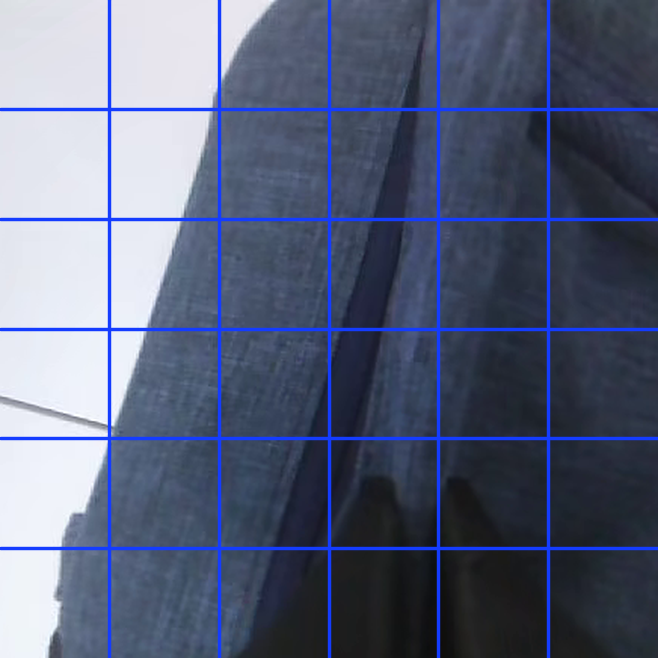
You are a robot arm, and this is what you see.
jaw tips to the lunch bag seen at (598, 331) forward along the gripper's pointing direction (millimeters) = 21
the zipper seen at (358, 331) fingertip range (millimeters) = 38
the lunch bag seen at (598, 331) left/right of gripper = right
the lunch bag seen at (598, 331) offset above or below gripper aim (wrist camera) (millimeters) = 31 up
